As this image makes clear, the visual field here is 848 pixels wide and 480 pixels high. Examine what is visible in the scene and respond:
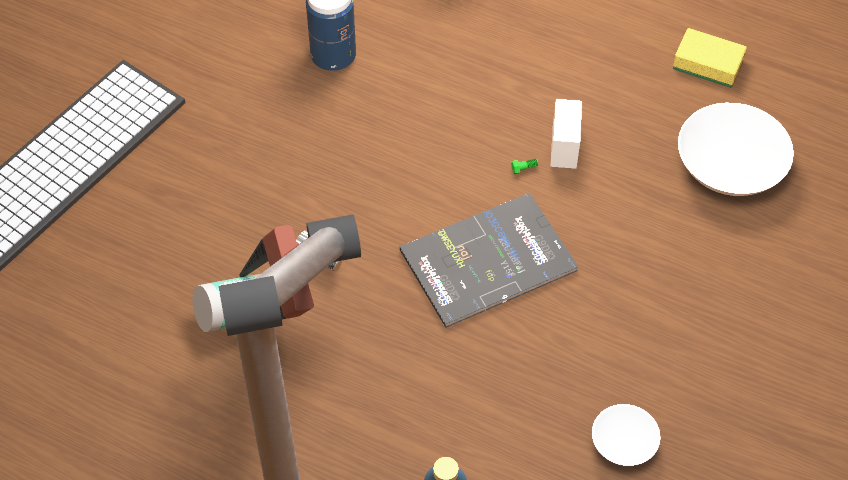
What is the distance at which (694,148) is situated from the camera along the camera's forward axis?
224.0 cm

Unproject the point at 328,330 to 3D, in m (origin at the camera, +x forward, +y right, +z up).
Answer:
(2.079, -0.133, -0.126)

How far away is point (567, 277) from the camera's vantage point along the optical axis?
212.8 cm

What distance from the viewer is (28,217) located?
2.167 meters

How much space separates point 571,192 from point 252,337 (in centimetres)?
81.2

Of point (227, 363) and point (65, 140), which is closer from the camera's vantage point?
point (227, 363)

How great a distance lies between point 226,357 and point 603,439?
0.524 metres

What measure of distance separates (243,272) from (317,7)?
459 millimetres

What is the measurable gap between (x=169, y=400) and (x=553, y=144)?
66.5 centimetres

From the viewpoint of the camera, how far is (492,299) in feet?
6.872

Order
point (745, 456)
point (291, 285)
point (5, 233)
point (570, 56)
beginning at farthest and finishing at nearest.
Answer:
point (570, 56), point (5, 233), point (745, 456), point (291, 285)

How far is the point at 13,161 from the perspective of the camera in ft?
7.285

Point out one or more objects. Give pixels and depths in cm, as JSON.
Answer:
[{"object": "bowl", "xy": [626, 434], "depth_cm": 198.5}, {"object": "box", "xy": [566, 133], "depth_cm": 219.2}]

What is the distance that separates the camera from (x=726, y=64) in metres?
2.307

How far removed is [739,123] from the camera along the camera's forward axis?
225.6cm

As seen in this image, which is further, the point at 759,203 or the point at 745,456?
the point at 759,203

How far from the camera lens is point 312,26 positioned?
2268 millimetres

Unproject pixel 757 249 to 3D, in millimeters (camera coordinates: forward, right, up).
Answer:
(2156, 480, -14)
